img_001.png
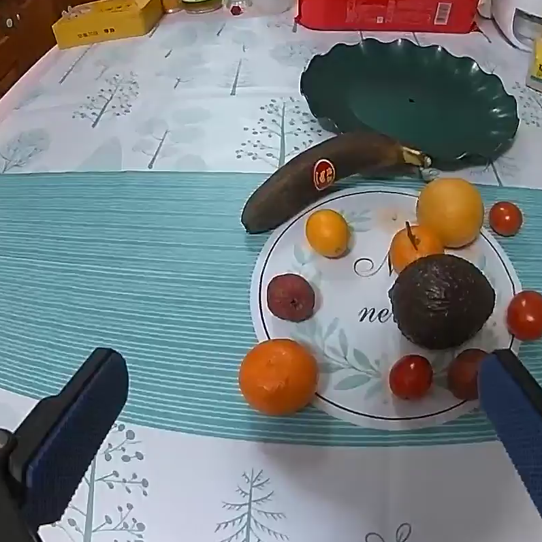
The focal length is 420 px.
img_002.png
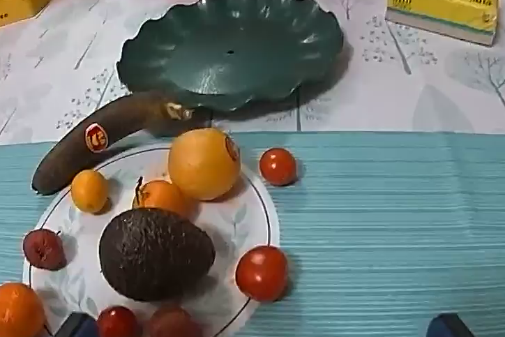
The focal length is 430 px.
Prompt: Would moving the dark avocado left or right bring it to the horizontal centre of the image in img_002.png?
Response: right

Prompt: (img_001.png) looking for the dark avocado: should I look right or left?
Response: right

